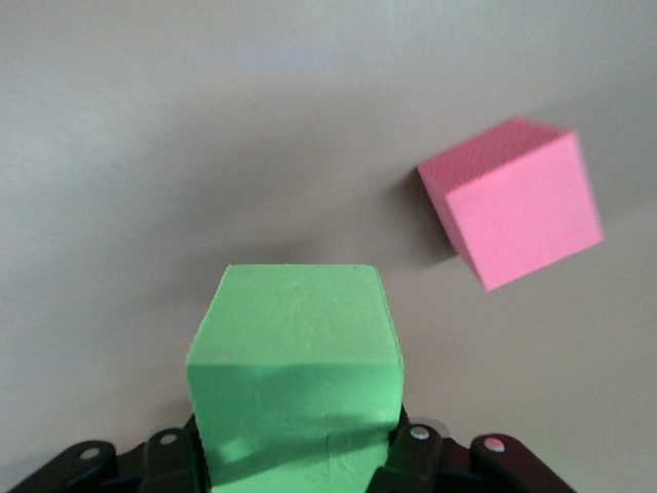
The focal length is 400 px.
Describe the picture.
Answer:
A black gripper is around a green block, with a pink block nearby on a plain grey surface.
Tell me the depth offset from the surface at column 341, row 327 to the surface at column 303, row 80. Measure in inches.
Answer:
4 inches.
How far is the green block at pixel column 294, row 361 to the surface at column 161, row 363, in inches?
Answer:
9 inches.
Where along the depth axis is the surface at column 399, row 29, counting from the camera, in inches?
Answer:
8 inches.
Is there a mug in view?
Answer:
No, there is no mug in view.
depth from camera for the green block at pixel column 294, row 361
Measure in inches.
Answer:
4 inches.
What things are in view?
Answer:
A green block, a pink block, black gripper fingers and a grey surface are in view.
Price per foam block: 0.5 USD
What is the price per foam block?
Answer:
0.5 USD
